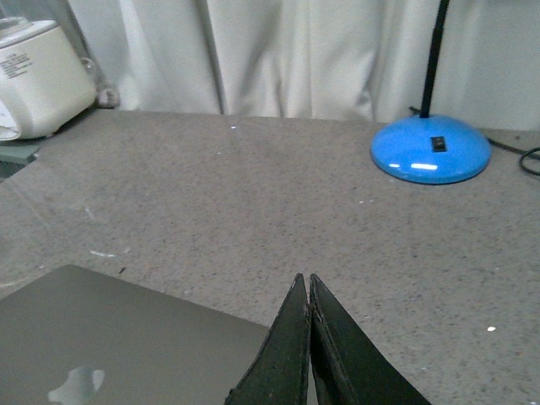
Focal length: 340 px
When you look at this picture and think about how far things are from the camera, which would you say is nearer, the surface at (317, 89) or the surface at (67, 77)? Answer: surface at (317, 89)
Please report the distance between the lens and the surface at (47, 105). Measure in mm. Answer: 622
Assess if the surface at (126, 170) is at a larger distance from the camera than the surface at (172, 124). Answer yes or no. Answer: no
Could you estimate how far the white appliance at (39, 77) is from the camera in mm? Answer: 600
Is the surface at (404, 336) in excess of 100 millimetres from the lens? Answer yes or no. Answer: yes
